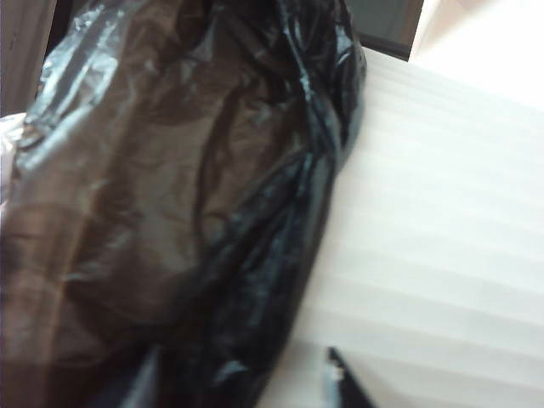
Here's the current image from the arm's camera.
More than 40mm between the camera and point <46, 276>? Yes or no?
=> yes
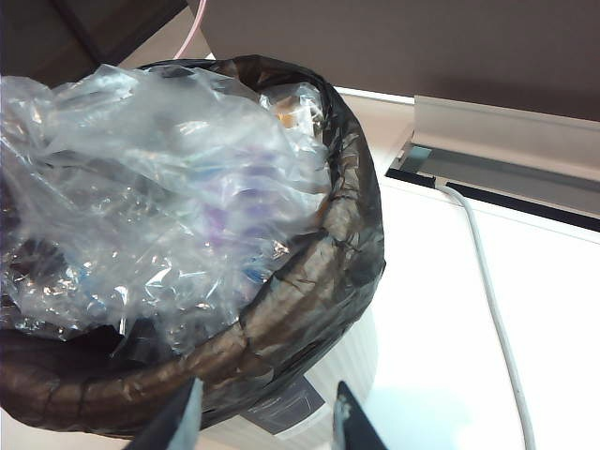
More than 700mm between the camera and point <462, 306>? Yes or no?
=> no
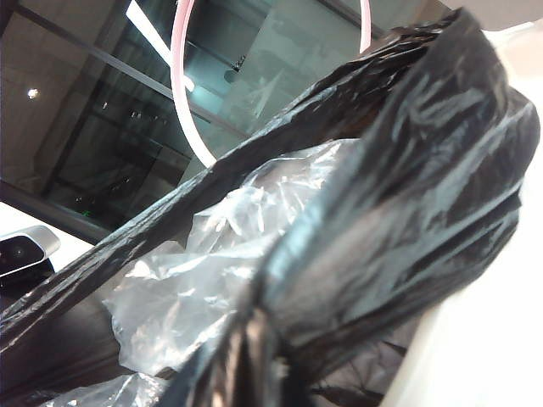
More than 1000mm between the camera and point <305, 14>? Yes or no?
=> yes
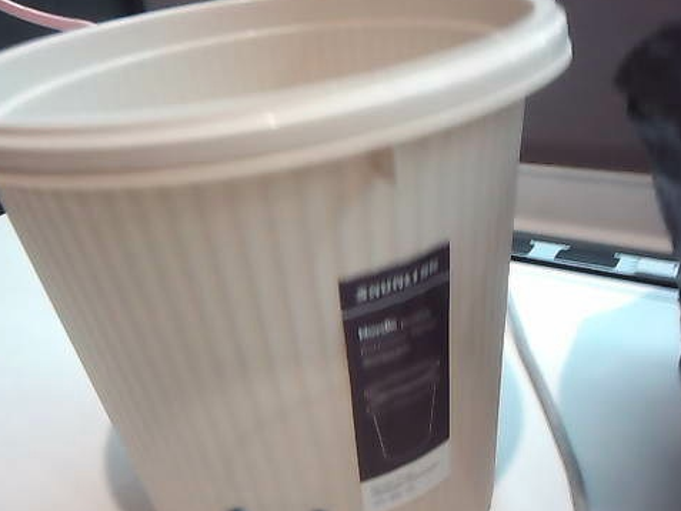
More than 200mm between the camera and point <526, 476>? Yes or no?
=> yes
